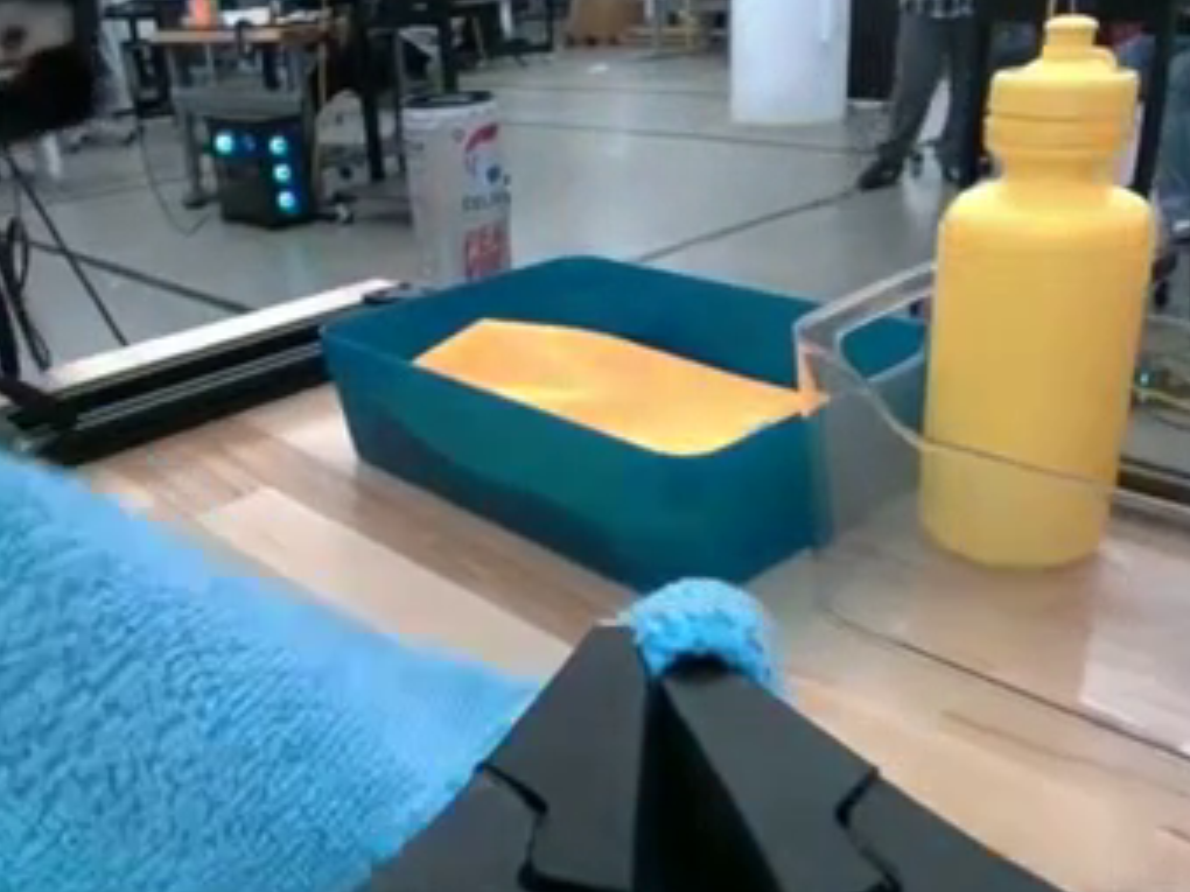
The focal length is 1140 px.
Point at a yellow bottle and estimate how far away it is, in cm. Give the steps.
Pixel: (1048, 232)
Opposite edges: (1006, 563), (1074, 18)
Span in pixels = √((1074 − 1006)² + (563 − 18)²) = 549 px
True span ≈ 18.3 cm
Distance from the camera = focal length × true span ÷ span in pixels = 1140 × 18.3 ÷ 549 = 38.0 cm
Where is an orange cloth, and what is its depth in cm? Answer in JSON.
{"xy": [652, 397], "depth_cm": 55.4}
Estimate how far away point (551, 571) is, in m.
0.466
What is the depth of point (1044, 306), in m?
0.395
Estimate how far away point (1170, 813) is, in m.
0.319
